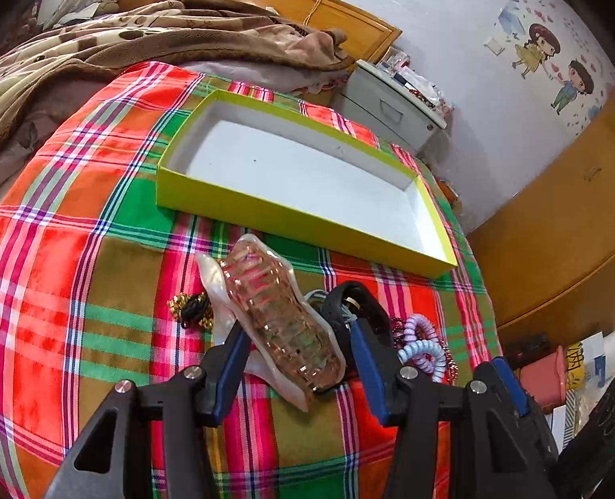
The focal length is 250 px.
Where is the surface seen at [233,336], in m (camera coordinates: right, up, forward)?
(-0.031, -0.037, 0.098)

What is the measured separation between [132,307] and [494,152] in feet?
5.03

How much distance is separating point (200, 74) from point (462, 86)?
1.30 metres

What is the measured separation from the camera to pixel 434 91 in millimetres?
830

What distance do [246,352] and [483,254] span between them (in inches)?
51.72

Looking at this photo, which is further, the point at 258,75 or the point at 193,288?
the point at 258,75

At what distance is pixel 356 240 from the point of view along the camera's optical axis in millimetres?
187

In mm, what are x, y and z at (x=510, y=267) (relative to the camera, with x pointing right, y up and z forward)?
(854, -62, 777)

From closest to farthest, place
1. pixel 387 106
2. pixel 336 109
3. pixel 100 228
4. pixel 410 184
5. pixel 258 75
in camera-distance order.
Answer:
pixel 100 228 < pixel 410 184 < pixel 258 75 < pixel 387 106 < pixel 336 109

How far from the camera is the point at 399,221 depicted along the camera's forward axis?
274 mm

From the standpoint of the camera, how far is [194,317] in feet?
0.39

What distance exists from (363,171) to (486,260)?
1059 mm

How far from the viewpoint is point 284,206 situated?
15.2 cm

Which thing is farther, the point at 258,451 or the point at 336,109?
the point at 336,109

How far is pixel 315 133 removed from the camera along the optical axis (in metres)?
0.27

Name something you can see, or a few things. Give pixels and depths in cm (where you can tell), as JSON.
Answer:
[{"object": "black band", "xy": [353, 306]}, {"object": "empty yellow-green box", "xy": [304, 221], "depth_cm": 16.7}, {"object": "gold-and-black hair tie", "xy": [190, 312]}]

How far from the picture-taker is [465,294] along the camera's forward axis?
27.1cm

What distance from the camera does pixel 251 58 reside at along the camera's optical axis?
44.0 centimetres
